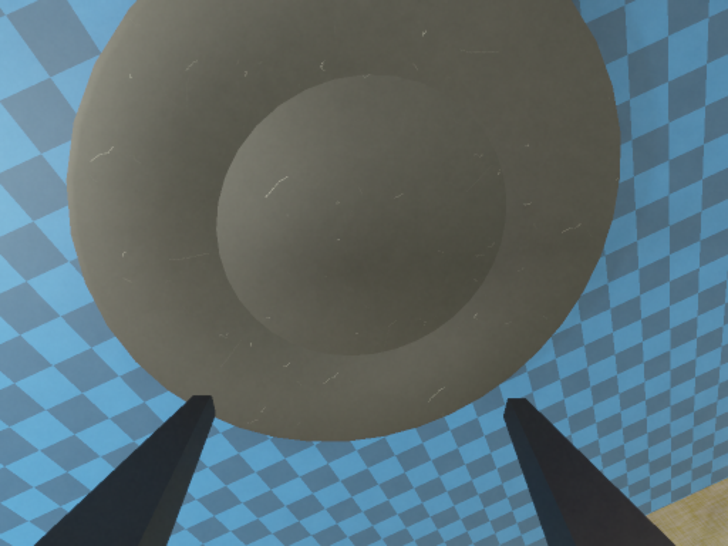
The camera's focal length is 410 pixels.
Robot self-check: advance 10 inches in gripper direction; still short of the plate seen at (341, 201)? No
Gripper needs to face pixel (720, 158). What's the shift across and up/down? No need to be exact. 9 inches right, 2 inches up
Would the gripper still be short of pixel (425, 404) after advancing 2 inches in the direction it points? Yes
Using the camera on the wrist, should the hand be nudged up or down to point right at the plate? Up
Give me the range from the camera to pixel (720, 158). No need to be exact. 10 inches
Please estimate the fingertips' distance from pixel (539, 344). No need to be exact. 7 inches
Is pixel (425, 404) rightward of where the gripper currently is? Yes
